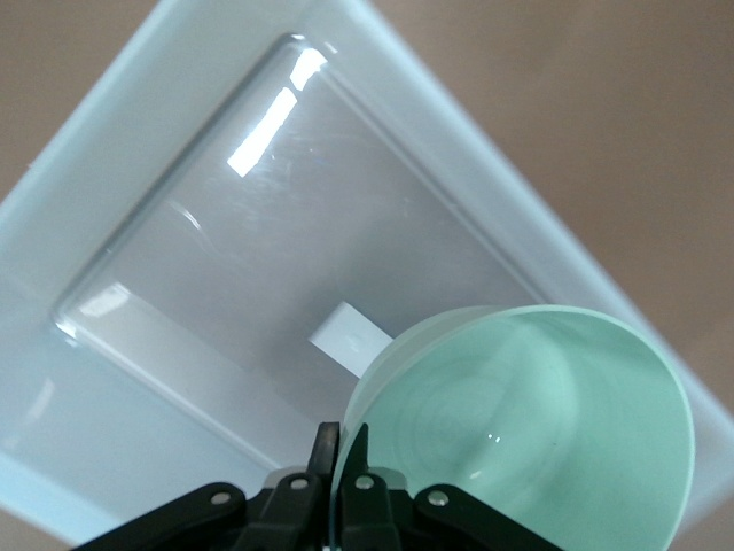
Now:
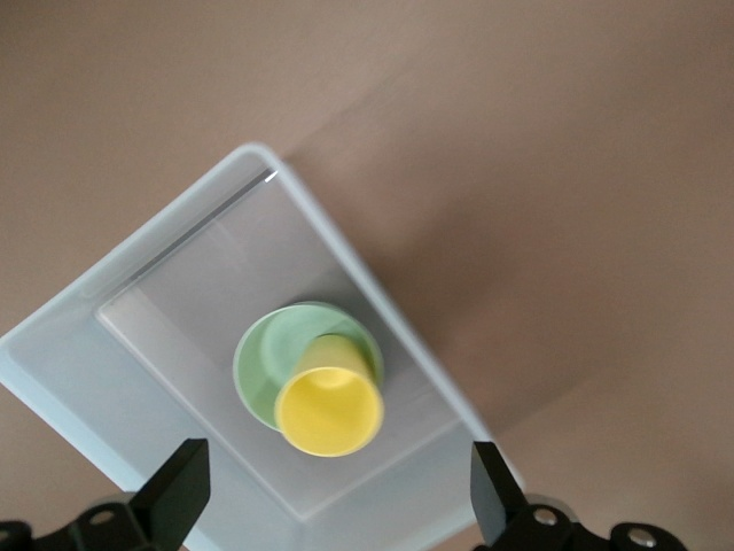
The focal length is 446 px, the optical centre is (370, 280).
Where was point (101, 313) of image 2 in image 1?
[68, 319]
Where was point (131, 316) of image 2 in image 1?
[111, 312]
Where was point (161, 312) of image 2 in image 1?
[154, 299]
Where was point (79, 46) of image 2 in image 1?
out of view
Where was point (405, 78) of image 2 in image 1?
out of view
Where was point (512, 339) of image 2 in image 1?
[661, 249]
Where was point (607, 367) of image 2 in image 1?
out of view
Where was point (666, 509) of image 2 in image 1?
out of view
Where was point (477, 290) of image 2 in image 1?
[607, 185]
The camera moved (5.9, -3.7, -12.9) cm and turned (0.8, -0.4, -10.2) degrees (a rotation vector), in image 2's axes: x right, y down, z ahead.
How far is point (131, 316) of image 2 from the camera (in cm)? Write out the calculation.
Match in image 1: (111, 312)
Lens distortion: small
Corrected for the turn = (111, 312) rotated by (-0.8, 0.4, 10.2) degrees = (113, 272)
Parallax in y = 272 - 316 = -44 px
Pixels from centre = 272 - 280 = -8 px
Depth = (focal length × move down - pixels from centre × move ahead) / parallax = (446 × (-3.7) - (-8) × (-12.9)) / (-44) = (-1650.2 - 103.2) / (-44) = -1753.4 / (-44) = 39.9 cm
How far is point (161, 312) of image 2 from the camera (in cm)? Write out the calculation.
Match in image 1: (154, 299)
Lens distortion: small
Corrected for the turn = (154, 299) rotated by (-0.8, 0.4, 10.2) degrees = (157, 267)
Parallax in y = 267 - 312 = -45 px
Pixels from centre = 267 - 280 = -13 px
Depth = (focal length × move down - pixels from centre × move ahead) / parallax = (446 × (-3.7) - (-13) × (-12.9)) / (-45) = (-1650.2 - 167.7) / (-45) = -1817.9 / (-45) = 40.4 cm
